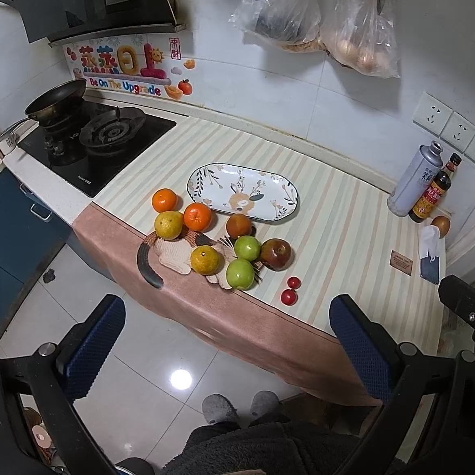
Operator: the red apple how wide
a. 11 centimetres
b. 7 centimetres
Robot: b
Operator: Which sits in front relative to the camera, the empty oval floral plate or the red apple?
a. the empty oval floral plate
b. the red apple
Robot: b
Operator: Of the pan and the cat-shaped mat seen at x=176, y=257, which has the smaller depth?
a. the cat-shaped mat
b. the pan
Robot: a
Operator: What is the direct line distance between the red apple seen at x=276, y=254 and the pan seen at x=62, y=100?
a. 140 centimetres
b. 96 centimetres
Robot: b
